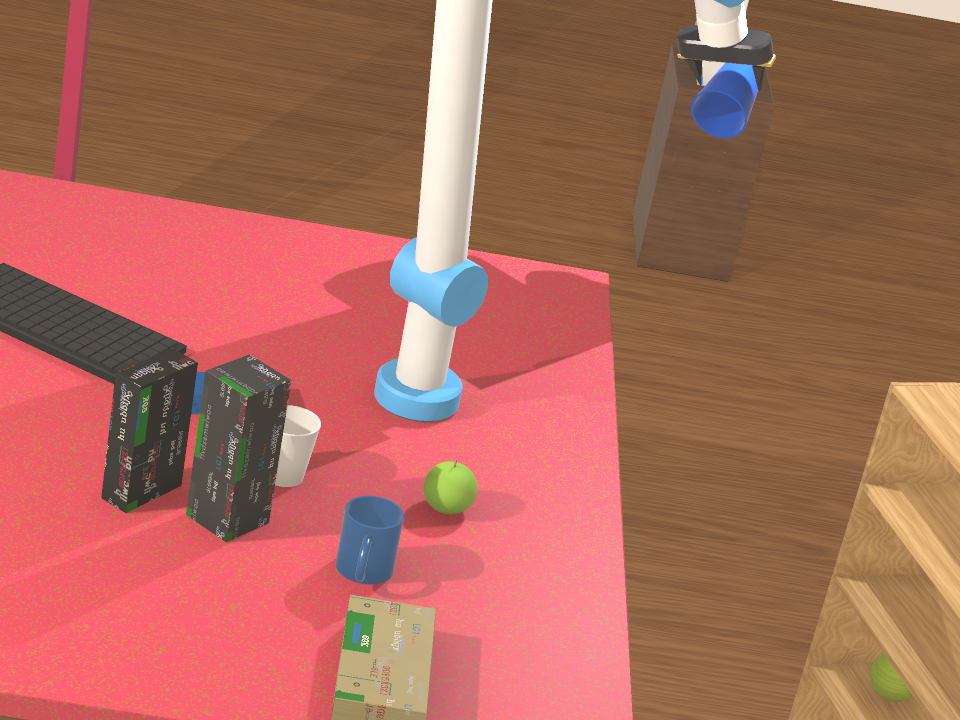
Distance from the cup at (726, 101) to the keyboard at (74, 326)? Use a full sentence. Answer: A straight line from the keyboard at (74, 326) to the cup at (726, 101) would be 0.96 meters long.
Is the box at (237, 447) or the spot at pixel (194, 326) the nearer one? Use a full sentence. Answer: Of the two, the box at (237, 447) and the spot at pixel (194, 326), the one nearest the camera is the box at (237, 447).
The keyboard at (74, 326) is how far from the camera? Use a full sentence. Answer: The distance between the lens and the keyboard at (74, 326) is 2.92 meters.
